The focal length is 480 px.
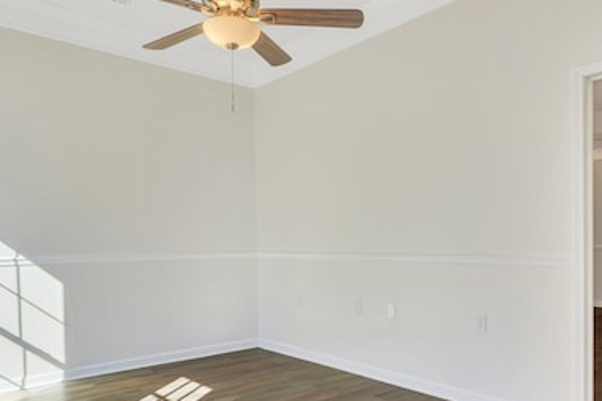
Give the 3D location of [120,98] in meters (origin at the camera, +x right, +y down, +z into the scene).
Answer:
(-1.58, -0.90, 4.62)

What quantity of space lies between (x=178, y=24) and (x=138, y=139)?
1.09 m

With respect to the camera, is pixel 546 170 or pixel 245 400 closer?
pixel 546 170

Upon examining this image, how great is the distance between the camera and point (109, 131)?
14.9 feet

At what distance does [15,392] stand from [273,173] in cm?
285

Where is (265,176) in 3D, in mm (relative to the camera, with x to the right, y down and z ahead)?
(-345, -245, 5217)

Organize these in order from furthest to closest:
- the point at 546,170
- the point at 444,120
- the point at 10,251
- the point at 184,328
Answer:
the point at 184,328 > the point at 10,251 > the point at 444,120 > the point at 546,170

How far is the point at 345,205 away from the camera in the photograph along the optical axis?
423 centimetres

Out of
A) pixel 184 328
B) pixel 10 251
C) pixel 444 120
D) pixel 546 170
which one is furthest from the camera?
pixel 184 328

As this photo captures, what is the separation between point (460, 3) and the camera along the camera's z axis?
3.30 meters

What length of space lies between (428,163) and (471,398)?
1.71m

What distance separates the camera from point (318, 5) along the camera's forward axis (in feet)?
13.2

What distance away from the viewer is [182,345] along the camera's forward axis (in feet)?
15.7

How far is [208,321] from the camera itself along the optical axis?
4956mm

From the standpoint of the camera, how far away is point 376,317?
12.7ft

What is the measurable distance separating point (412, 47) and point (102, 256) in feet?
10.4

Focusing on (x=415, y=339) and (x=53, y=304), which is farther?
(x=53, y=304)

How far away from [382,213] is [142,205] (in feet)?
7.44

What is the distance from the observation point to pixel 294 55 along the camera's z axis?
479cm

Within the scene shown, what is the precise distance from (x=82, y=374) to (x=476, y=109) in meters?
3.85

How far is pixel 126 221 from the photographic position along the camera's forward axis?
15.1 feet

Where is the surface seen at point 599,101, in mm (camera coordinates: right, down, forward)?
(3796, -1262, 5657)

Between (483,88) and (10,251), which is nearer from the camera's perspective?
(483,88)
